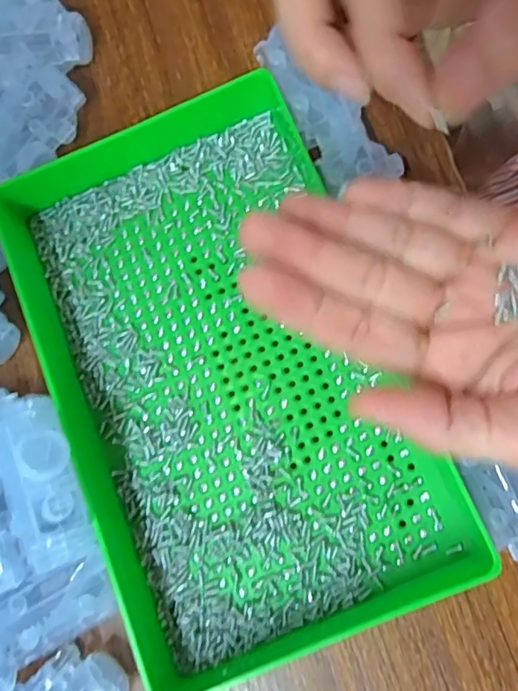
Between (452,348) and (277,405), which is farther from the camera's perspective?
(277,405)

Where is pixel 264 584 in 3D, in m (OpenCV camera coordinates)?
(0.004, 0.108, 0.243)

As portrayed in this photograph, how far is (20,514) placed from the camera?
234 mm

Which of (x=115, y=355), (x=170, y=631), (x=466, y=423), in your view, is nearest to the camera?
(x=466, y=423)

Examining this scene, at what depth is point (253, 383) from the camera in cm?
26.0

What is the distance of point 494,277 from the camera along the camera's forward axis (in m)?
0.177

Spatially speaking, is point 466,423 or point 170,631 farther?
point 170,631

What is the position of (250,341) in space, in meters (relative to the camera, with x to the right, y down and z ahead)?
(-0.003, -0.002, 0.264)

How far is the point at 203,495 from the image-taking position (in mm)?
255

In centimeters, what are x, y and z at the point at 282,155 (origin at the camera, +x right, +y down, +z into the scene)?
(1.4, -9.7, 27.7)

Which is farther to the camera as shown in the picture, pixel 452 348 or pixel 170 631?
pixel 170 631

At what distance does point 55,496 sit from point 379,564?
0.459 feet

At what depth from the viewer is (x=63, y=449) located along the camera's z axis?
0.230 m

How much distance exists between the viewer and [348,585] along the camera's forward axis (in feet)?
0.772

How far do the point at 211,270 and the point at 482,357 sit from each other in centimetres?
14.5

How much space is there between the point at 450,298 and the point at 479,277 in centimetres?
1.2

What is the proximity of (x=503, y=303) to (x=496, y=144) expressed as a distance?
47.8 cm

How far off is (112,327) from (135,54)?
0.536 ft

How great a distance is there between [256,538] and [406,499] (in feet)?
0.230

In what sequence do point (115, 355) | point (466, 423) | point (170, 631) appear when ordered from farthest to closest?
point (115, 355) > point (170, 631) > point (466, 423)

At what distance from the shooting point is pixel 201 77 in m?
0.309

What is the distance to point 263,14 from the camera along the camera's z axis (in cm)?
31.0

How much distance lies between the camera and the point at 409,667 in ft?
0.780
